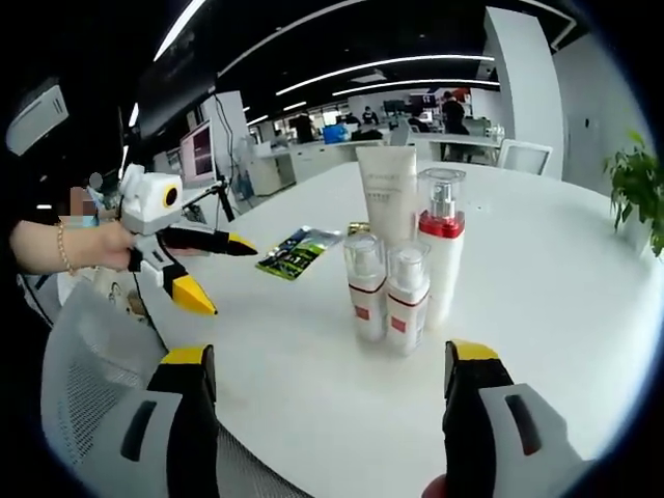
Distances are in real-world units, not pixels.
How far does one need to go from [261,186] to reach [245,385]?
12.419 ft

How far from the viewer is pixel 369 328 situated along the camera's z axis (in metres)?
0.206

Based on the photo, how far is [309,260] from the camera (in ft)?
1.283

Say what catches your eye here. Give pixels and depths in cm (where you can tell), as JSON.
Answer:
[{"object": "tall white tube", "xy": [388, 197], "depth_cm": 18.7}, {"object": "red band", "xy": [442, 225]}]

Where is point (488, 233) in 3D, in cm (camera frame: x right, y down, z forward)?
(31.1, -3.1, 34.8)

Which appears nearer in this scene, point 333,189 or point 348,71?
point 333,189

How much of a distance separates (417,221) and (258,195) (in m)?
3.908

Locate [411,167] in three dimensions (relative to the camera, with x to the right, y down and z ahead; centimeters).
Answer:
(6.7, -6.7, 16.2)

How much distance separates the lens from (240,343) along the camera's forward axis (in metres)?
0.253

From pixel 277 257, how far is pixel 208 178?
520 millimetres

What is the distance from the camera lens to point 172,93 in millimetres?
493

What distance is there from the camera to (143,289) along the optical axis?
16.50 inches

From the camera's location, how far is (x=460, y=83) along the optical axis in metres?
3.384

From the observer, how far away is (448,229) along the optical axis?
0.514 ft

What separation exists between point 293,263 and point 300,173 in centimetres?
285.5

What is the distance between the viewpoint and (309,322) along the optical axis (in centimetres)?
26.9

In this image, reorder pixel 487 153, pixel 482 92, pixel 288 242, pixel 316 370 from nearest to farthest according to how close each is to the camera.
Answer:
pixel 316 370 < pixel 288 242 < pixel 487 153 < pixel 482 92
